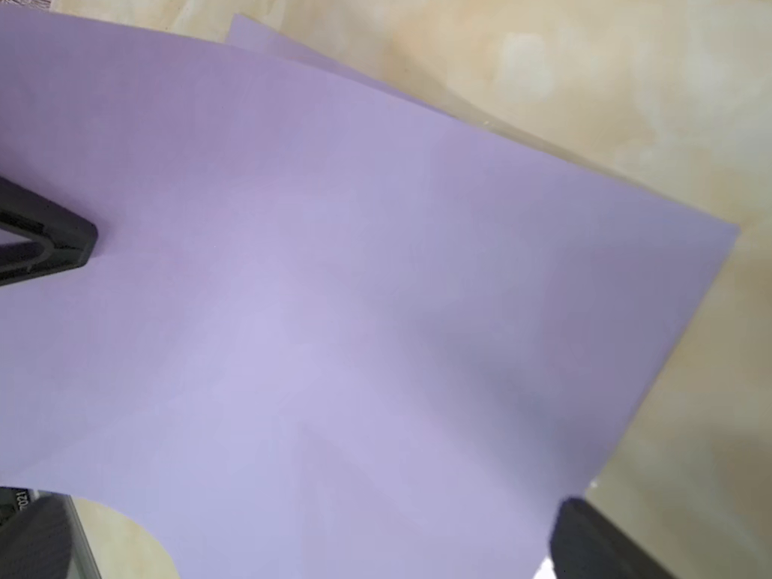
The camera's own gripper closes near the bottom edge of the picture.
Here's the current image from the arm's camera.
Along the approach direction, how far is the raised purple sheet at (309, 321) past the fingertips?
about 3.2 in
